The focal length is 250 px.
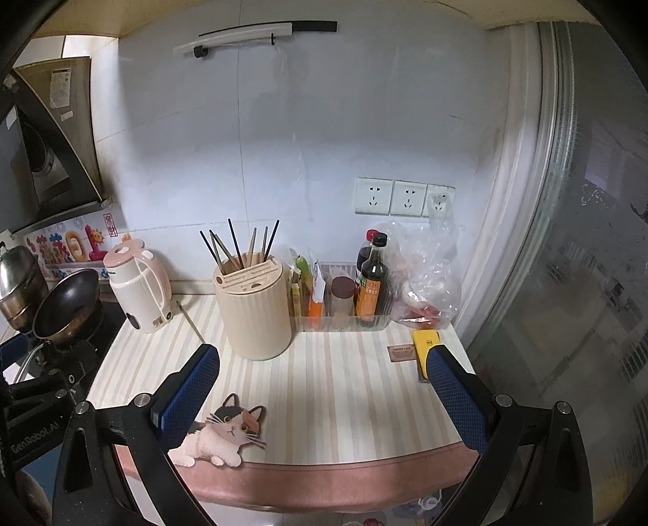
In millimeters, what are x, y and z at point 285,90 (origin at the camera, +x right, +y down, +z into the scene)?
(-79, -372, 405)

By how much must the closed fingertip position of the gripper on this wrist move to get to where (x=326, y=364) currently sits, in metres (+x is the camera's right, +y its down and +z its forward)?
(0.004, 0.162, 0.395)

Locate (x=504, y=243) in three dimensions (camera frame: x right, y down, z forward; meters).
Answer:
(0.427, -0.072, 0.478)

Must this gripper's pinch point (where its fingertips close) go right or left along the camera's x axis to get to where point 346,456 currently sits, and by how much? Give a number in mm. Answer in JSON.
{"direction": "right", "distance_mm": 39}

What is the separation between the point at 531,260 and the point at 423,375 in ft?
1.212

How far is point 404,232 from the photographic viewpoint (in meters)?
0.613

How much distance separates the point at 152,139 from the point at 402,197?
2.046 ft

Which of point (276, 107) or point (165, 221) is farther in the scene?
point (165, 221)

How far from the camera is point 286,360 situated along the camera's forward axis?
527 millimetres

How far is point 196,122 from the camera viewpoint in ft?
1.387

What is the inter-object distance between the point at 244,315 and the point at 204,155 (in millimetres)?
366

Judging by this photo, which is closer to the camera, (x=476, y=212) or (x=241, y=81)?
(x=241, y=81)

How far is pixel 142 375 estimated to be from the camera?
0.445 metres

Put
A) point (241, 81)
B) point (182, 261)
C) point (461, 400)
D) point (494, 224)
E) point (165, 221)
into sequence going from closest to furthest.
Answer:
1. point (461, 400)
2. point (241, 81)
3. point (494, 224)
4. point (165, 221)
5. point (182, 261)

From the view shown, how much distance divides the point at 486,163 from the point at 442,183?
138 mm

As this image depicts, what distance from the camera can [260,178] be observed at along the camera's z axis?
523mm

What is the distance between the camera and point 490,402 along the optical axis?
0.218 feet

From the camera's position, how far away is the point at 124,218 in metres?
0.536

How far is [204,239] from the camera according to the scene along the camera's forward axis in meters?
0.558

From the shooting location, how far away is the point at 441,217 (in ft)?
1.888

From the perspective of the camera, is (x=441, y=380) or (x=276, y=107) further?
(x=276, y=107)

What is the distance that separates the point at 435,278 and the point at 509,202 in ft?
0.829

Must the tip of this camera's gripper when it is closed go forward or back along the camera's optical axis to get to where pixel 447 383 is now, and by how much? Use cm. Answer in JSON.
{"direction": "back", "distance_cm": 3.9}

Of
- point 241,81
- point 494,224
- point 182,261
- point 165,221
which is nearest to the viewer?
point 241,81

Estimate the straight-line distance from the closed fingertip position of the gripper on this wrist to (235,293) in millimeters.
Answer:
323

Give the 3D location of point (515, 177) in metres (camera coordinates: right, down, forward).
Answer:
(0.405, -0.205, 0.387)

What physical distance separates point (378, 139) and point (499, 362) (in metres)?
0.652
